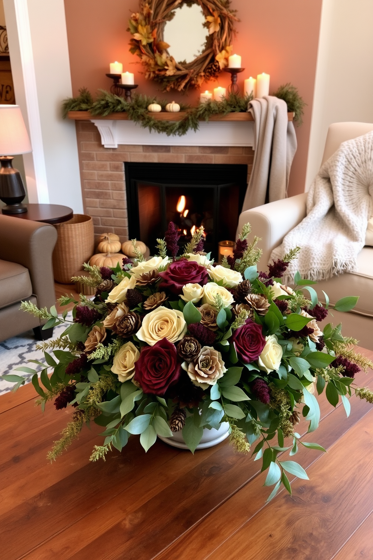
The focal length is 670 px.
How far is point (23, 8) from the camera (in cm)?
429.9
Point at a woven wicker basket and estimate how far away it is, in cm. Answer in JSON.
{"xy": [73, 247], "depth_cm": 447.9}
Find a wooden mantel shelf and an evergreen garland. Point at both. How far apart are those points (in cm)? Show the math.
Wooden mantel shelf: at (161, 116), depth ~ 440.0 cm
Evergreen garland: at (190, 112), depth ~ 430.5 cm
Difference across the image ~ 18.7 cm
Depth difference = 440.0 - 430.5 = 9.5 cm
Distance = sqrt(difference across the image**2 + depth difference**2) = sqrt(18.7**2 + 9.5**2) = 21.0 cm
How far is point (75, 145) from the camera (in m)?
4.86
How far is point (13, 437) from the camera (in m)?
2.49
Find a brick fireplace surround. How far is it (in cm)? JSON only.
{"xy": [113, 171], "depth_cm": 482.8}
